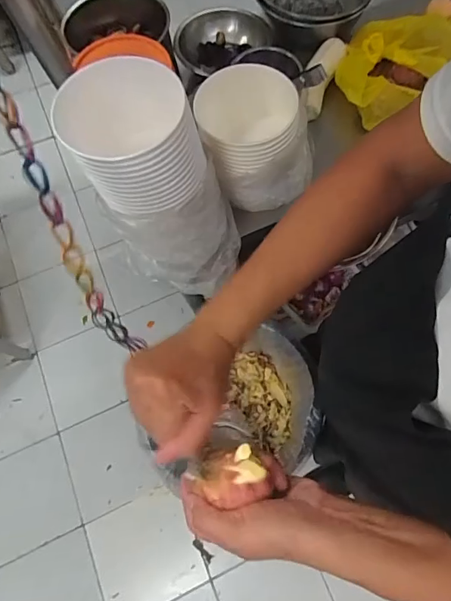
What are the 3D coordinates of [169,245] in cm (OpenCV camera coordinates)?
(-6.8, -7.4, 57.2)

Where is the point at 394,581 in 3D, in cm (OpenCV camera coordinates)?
(13.1, 21.5, 31.3)

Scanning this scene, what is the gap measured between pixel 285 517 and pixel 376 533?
0.251 ft

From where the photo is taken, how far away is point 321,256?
1.320 ft

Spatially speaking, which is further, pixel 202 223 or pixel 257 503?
pixel 202 223

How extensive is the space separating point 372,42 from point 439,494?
678 millimetres

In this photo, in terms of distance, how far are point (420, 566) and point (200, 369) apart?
9.18 inches

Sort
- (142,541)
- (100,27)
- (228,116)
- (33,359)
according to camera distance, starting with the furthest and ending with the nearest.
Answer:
(33,359)
(142,541)
(100,27)
(228,116)

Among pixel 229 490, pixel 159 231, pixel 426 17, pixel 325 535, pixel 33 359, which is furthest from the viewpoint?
pixel 33 359

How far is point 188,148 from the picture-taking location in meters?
0.497

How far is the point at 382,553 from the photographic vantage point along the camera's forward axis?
1.053ft

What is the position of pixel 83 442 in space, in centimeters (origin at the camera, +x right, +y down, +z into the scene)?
(-45.1, 46.8, 150.0)

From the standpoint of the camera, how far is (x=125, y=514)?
140.0 centimetres

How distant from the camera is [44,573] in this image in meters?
1.402

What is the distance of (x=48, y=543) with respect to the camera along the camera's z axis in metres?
1.426

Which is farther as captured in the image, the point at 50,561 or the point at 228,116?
the point at 50,561

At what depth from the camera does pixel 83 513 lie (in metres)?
1.434

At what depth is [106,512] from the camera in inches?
55.67

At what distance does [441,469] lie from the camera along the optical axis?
0.941 ft

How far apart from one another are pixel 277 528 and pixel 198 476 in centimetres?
7.7

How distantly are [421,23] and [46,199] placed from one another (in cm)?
70.7

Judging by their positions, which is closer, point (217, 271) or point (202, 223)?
point (202, 223)

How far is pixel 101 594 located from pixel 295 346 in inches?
40.29
